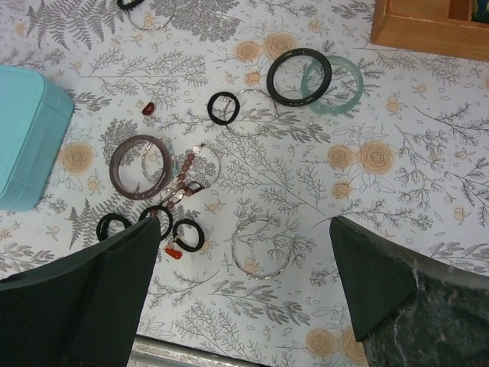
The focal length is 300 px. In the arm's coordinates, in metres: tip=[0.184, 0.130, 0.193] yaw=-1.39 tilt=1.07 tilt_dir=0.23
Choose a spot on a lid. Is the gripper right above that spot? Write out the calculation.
Lid: pixel (23, 86)
Spot straight below the gripper: (261, 237)
Error right in the picture ≈ -0.260 m
Error up in the picture ≈ 0.163 m
Picture right, in the arm's axes = (cos(yaw), sin(yaw)) = (cos(-1.39), sin(-1.39)) = (0.180, -0.984)
Picture up, in the arm's axes = (-sin(yaw), cos(yaw)) = (0.984, 0.180)
Move = error right · picture right + error up · picture up = -0.260 · (0.180, -0.984) + 0.163 · (0.984, 0.180) = (0.114, 0.285) m
New position = tip + move = (0.184, 0.130) + (0.114, 0.285) = (0.298, 0.415) m
Distance to move = √(0.114² + 0.285²) = 0.307 m
Lined up (within 0.02 m)? 0.307 ≥ 0.02, so no
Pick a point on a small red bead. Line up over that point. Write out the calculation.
Small red bead: pixel (148, 110)
Spot straight below the gripper: (261, 237)
Error right in the picture ≈ -0.137 m
Error up in the picture ≈ 0.153 m
Picture right, in the arm's axes = (cos(yaw), sin(yaw)) = (cos(-1.39), sin(-1.39)) = (0.180, -0.984)
Picture up, in the arm's axes = (-sin(yaw), cos(yaw)) = (0.984, 0.180)
Move = error right · picture right + error up · picture up = -0.137 · (0.180, -0.984) + 0.153 · (0.984, 0.180) = (0.126, 0.162) m
New position = tip + move = (0.184, 0.130) + (0.126, 0.162) = (0.310, 0.292) m
Distance to move = √(0.126² + 0.162²) = 0.205 m
Lined up before the move (within 0.02 m)? 0.205 ≥ 0.02, so no
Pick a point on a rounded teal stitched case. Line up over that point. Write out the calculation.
Rounded teal stitched case: pixel (36, 110)
Spot straight below the gripper: (261, 237)
Error right in the picture ≈ -0.242 m
Error up in the picture ≈ 0.135 m
Picture right, in the arm's axes = (cos(yaw), sin(yaw)) = (cos(-1.39), sin(-1.39)) = (0.180, -0.984)
Picture up, in the arm's axes = (-sin(yaw), cos(yaw)) = (0.984, 0.180)
Move = error right · picture right + error up · picture up = -0.242 · (0.180, -0.984) + 0.135 · (0.984, 0.180) = (0.089, 0.262) m
New position = tip + move = (0.184, 0.130) + (0.089, 0.262) = (0.273, 0.392) m
Distance to move = √(0.089² + 0.262²) = 0.277 m
Lined up before the move (within 0.02 m)? 0.277 ≥ 0.02, so no
